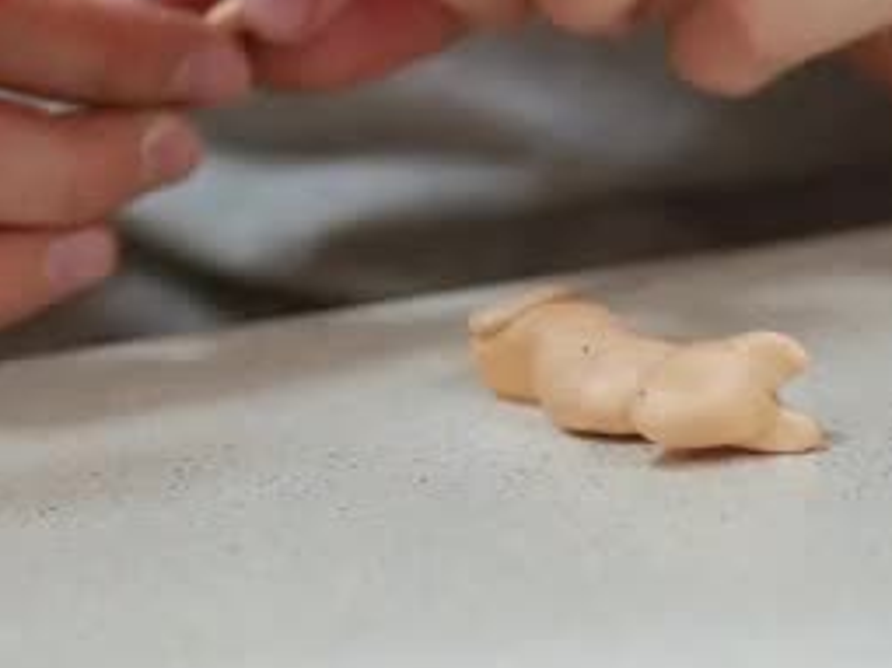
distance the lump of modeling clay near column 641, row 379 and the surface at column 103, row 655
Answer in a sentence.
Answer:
The estimated distance from the surface at column 103, row 655 to the lump of modeling clay near column 641, row 379 is 9.3 cm.
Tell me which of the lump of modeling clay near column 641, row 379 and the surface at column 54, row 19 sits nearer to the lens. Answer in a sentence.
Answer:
Comparing the lump of modeling clay near column 641, row 379 and the surface at column 54, row 19, the smaller distance from the camera belongs to the lump of modeling clay near column 641, row 379.
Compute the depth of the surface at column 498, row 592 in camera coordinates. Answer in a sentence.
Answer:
Along the camera's viewing axis, the surface at column 498, row 592 is 45.2 cm out.
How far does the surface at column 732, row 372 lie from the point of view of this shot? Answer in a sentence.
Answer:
Relative to the camera, the surface at column 732, row 372 sits at a depth of 49.6 cm.
